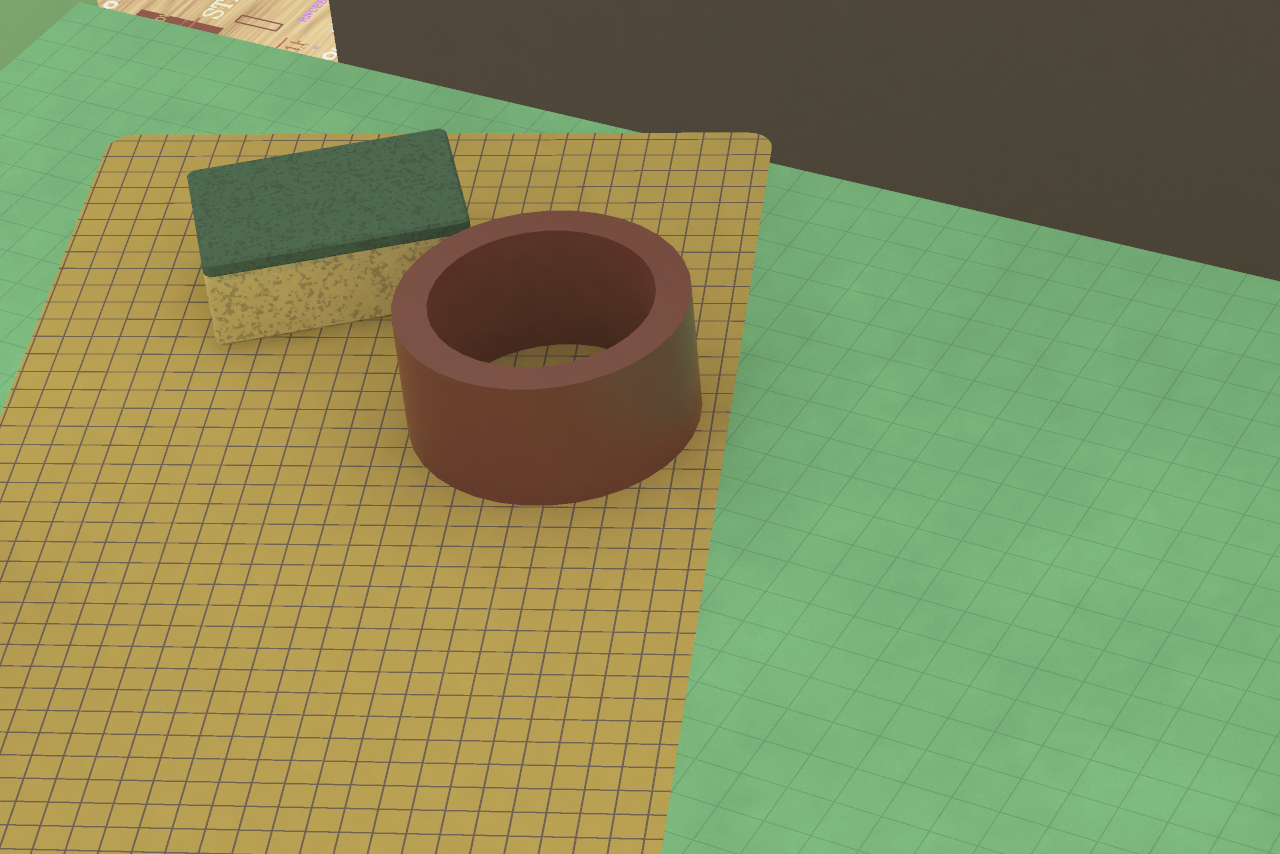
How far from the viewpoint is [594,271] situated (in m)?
1.307

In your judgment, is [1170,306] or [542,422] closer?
[542,422]

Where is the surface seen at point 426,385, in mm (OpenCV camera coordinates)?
(-69, -13, 1253)

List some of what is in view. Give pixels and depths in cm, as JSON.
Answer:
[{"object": "sponge", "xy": [321, 231], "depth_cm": 133.3}]

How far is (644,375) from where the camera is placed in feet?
4.084

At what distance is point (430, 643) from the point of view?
121.2 centimetres

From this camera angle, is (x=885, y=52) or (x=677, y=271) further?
(x=885, y=52)

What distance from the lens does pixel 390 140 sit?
54.10 inches

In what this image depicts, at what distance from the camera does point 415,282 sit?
4.211 ft

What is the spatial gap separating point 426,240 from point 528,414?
120 millimetres

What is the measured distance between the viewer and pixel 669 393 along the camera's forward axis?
4.132 ft

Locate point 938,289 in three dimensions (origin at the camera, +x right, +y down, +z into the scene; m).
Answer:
(0.103, -0.048, 1.338)

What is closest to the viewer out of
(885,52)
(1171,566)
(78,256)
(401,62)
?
(1171,566)

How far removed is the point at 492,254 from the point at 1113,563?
0.784ft

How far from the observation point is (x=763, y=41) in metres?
1.618

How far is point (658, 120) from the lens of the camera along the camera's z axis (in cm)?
167.4

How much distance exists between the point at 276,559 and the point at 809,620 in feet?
0.582

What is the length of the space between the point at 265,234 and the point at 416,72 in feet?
1.332
